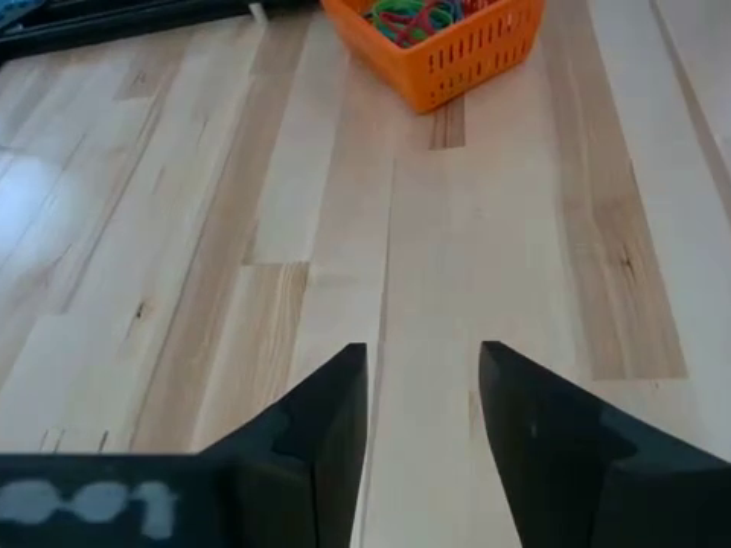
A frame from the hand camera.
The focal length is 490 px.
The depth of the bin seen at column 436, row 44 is 0.279 meters.
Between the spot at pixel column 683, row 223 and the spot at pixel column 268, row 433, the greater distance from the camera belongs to the spot at pixel column 683, row 223.
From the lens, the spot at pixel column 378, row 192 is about 0.298 meters away.
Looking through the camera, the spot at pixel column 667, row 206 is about 0.244 meters away.
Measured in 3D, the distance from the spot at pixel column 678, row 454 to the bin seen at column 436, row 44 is 0.268 meters.
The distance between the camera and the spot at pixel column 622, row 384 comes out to 0.202 meters.
